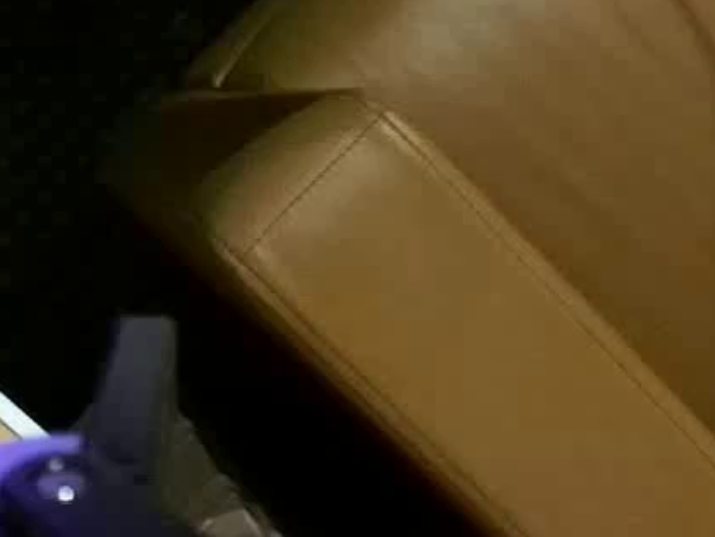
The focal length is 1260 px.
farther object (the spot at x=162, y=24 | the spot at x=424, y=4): the spot at x=162, y=24
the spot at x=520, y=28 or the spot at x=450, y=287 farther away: the spot at x=520, y=28
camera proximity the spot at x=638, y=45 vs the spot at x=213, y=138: the spot at x=213, y=138
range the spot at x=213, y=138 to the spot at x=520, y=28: 212 mm
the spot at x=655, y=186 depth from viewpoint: 757 mm
